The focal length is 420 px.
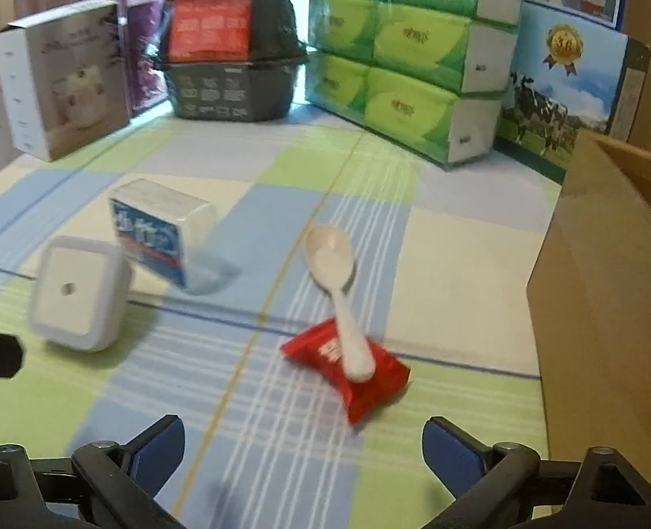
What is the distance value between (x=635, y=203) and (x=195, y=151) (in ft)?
1.400

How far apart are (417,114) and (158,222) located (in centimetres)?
31.3

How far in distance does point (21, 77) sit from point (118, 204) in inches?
12.31

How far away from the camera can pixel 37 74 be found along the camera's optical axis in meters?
0.380

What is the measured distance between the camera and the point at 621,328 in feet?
0.480

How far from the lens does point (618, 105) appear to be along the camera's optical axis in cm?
37.2

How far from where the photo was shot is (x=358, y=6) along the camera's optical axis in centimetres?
45.3

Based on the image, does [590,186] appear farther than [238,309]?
No

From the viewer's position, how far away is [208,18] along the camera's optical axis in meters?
0.448

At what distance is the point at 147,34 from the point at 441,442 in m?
0.613

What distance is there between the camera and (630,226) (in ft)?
0.490

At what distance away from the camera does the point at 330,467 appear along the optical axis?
0.186 m

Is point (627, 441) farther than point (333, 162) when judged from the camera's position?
No

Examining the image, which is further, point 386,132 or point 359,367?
point 386,132

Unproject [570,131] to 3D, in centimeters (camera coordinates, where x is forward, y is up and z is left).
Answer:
(41.8, 15.9, -27.7)

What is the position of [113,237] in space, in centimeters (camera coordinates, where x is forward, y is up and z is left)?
(32.5, 2.6, 17.3)

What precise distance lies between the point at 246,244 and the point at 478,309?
174 mm

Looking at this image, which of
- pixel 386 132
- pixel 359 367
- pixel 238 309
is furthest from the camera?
pixel 386 132

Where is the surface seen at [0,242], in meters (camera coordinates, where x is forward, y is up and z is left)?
(0.318, 0.030, 0.299)

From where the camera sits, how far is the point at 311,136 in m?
0.502

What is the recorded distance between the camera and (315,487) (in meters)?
0.177

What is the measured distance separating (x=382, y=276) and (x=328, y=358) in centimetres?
10.2

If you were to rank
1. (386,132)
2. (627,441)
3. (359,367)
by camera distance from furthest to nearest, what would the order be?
(386,132), (359,367), (627,441)
